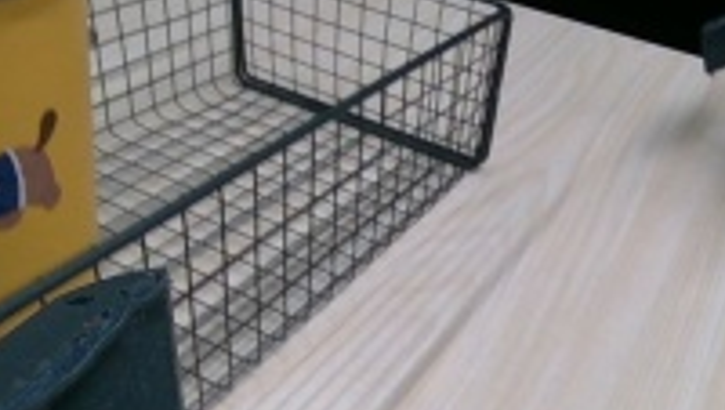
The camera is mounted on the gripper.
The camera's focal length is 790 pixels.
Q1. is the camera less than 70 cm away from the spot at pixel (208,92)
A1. Yep.

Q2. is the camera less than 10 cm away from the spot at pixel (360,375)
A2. Nope.

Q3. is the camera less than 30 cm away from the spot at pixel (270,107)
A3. Nope.

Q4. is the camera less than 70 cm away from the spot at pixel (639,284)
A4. Yep.

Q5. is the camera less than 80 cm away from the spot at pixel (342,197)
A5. Yep.

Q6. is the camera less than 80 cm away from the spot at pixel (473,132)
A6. Yep.

